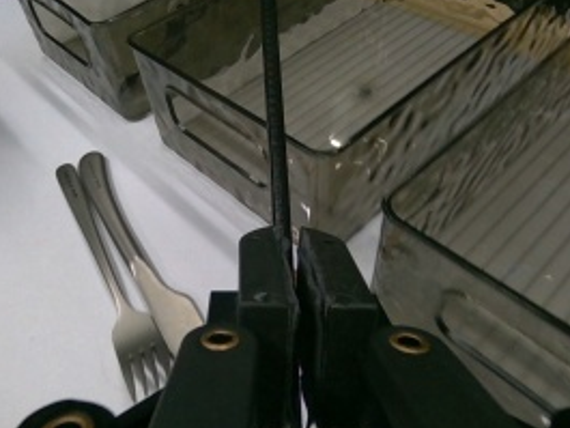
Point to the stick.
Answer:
(274,134)

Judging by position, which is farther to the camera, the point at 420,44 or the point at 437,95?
the point at 420,44

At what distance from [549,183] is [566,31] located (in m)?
0.123

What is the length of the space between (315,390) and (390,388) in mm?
17

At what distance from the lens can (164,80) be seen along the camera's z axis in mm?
253

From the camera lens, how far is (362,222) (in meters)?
0.258

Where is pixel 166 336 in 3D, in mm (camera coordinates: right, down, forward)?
(-58, 60, 221)

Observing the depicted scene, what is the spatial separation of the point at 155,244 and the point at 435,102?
0.165 meters

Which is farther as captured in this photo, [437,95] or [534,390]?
[437,95]

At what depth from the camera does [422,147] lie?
25.9 cm

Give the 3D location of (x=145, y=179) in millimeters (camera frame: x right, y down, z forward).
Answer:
(-91, -22, 296)

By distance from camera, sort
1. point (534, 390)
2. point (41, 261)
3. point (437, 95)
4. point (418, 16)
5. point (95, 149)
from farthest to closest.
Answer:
point (418, 16) > point (95, 149) > point (41, 261) > point (437, 95) > point (534, 390)

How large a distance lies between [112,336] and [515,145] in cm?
24.1

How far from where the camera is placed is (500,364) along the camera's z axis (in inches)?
7.07

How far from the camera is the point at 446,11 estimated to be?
1.285ft

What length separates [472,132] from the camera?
0.668ft

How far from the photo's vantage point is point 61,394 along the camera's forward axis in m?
0.208

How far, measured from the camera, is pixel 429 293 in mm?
182
